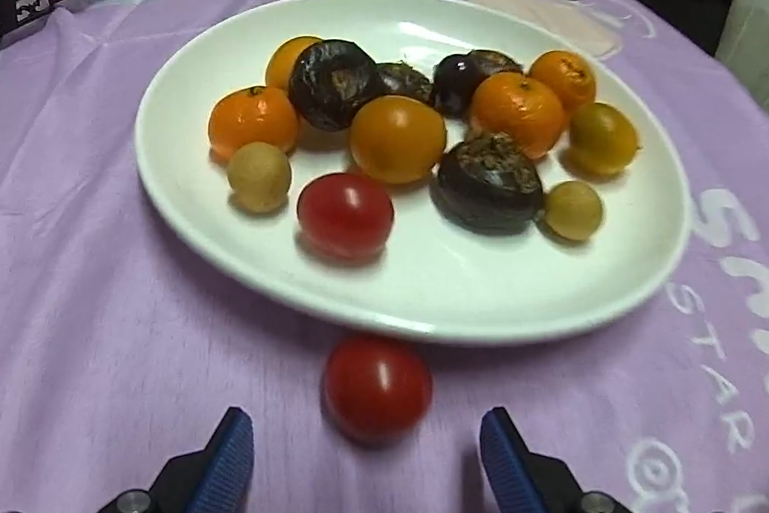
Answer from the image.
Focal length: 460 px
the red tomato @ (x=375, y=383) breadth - 3 cm
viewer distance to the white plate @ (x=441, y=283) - 16 cm
